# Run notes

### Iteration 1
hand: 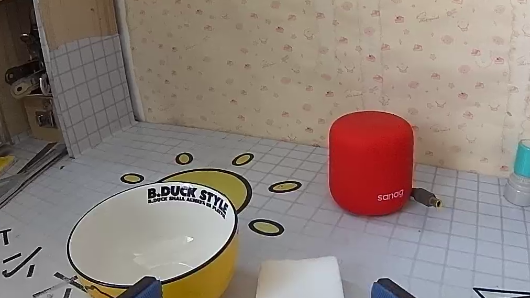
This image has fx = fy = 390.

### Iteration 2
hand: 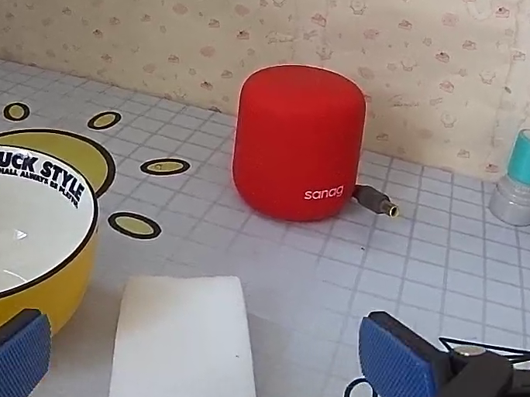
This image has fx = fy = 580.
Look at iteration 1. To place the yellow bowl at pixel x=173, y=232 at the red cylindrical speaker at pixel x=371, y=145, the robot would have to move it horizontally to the right in the image.
